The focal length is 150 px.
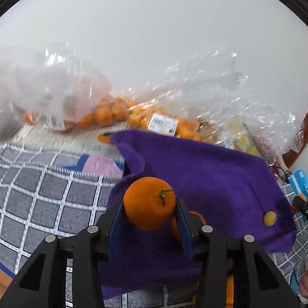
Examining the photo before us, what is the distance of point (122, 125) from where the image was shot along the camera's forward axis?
30.5 cm

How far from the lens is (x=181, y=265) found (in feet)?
0.354

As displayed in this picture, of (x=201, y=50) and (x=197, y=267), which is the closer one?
(x=197, y=267)

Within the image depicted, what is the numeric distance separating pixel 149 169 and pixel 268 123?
1.056 ft

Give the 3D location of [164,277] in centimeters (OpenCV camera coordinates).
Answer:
(1.0, 10.4, 9.0)

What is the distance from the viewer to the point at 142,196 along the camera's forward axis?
10.0cm

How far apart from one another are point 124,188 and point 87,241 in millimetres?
81

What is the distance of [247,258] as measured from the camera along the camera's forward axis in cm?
4.6

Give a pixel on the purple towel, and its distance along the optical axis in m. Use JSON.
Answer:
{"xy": [211, 170], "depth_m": 0.257}

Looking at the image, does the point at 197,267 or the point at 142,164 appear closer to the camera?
the point at 197,267

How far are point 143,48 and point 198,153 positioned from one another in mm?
260

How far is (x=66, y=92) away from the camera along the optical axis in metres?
0.144

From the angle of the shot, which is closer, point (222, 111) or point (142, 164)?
point (142, 164)

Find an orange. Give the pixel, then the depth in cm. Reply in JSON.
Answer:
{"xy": [149, 203], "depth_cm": 9.7}

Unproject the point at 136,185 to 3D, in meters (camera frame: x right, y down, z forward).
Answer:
(-0.013, 0.023, 0.108)

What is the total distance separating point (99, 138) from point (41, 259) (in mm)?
229

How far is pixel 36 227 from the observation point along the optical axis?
0.111m

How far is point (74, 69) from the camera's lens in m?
0.139

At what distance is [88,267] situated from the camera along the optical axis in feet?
0.138
